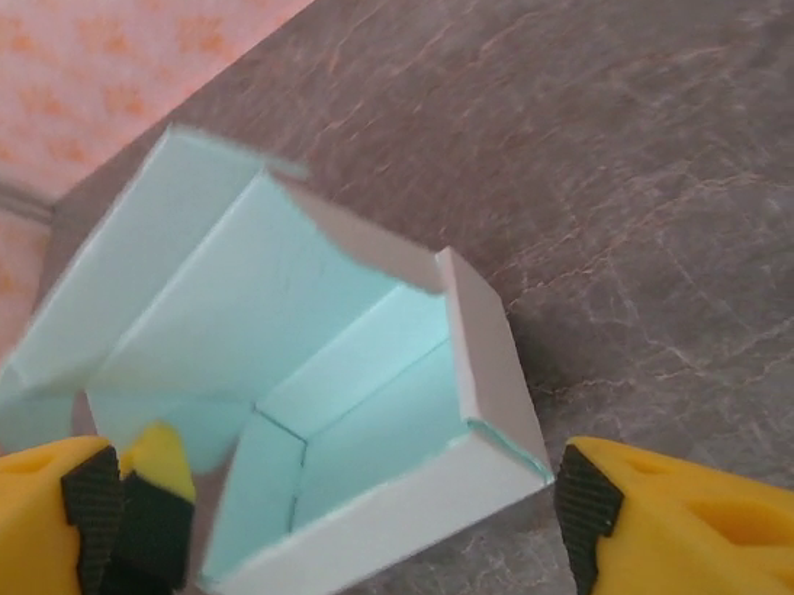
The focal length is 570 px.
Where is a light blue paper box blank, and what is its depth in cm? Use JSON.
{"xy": [231, 308], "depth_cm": 24.7}
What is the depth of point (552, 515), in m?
0.231
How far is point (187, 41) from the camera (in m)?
0.543
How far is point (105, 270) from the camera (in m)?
0.206
